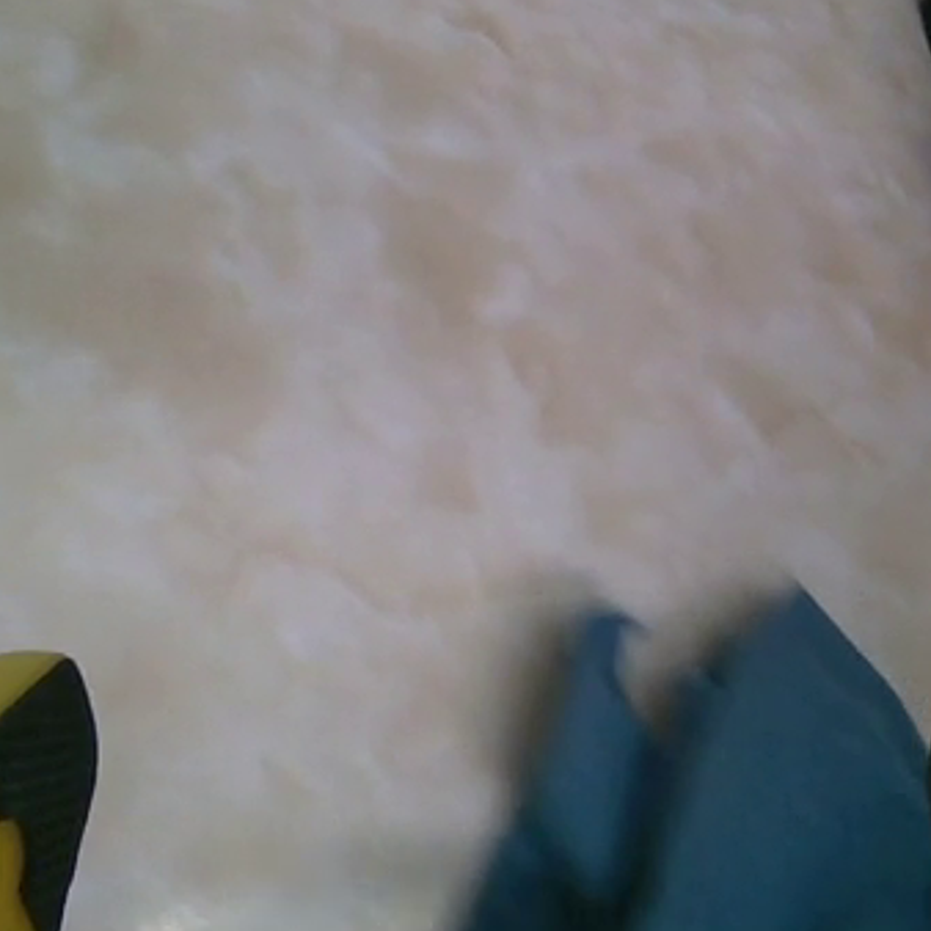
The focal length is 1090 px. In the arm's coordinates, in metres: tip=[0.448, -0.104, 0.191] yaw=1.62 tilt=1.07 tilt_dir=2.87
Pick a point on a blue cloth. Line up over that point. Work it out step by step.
Blue cloth: pixel (750, 838)
Spot straight below the gripper: (88, 840)
Error right in the image ≈ 0.151 m
Error up in the image ≈ 0.006 m
Image right, in the arm's axes = (cos(yaw), sin(yaw)) = (cos(1.62), sin(1.62)) = (-0.049, 0.999)
Image up, in the arm's axes = (-sin(yaw), cos(yaw)) = (-0.999, -0.049)
Move = error right · image right + error up · image up = 0.151 · (-0.049, 0.999) + 0.006 · (-0.999, -0.049) = (-0.013, 0.151) m
New position = tip + move = (0.448, -0.104) + (-0.013, 0.151) = (0.435, 0.047) m
Distance to move = √((-0.013)² + 0.151²) = 0.152 m
Lined up before moving (within 0.02 m)? 0.152 ≥ 0.02, so no
